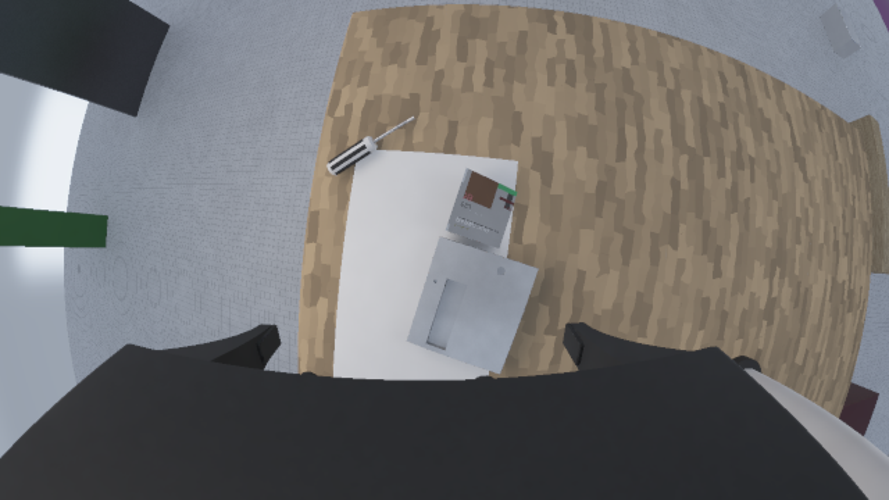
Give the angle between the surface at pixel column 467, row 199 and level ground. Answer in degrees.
37

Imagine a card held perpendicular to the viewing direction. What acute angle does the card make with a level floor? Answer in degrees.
10

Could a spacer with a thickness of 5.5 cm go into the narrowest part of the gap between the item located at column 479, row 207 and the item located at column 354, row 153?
yes

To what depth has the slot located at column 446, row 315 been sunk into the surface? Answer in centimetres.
0.9

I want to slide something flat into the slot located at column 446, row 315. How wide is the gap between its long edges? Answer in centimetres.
2.4

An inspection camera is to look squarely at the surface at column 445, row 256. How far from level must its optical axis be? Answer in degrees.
90

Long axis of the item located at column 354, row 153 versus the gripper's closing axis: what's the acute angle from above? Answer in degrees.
27

